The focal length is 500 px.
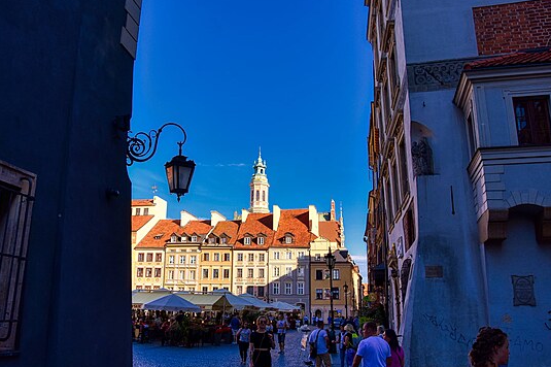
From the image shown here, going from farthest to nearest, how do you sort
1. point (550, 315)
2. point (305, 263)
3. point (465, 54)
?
point (305, 263)
point (465, 54)
point (550, 315)

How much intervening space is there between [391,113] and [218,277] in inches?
2349

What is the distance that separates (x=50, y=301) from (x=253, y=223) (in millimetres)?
74030

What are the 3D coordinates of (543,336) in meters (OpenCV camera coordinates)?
(6.04, 3.45, 11.53)

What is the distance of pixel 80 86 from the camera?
250 inches

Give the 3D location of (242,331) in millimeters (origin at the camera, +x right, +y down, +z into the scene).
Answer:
(-1315, 5863, 19809)

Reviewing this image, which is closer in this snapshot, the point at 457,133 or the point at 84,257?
the point at 84,257

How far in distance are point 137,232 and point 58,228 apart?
237 ft

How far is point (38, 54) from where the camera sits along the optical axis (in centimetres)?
562

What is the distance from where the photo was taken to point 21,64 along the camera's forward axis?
5309 millimetres

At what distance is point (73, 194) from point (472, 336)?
9815 millimetres

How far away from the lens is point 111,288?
6964 mm

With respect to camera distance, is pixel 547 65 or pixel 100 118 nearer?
pixel 100 118

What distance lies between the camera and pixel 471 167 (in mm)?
12635

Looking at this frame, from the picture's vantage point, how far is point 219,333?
28.9 meters

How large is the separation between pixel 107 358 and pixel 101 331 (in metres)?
0.40

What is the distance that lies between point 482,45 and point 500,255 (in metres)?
5.92

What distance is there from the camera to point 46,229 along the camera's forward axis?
5.56m

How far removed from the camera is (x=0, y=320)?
478cm

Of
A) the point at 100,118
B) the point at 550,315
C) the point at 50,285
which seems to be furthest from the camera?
the point at 550,315

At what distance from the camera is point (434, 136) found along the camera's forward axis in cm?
1351

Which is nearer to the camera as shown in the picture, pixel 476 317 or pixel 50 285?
pixel 50 285

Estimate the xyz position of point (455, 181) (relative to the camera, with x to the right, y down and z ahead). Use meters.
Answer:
(4.65, -0.04, 13.05)
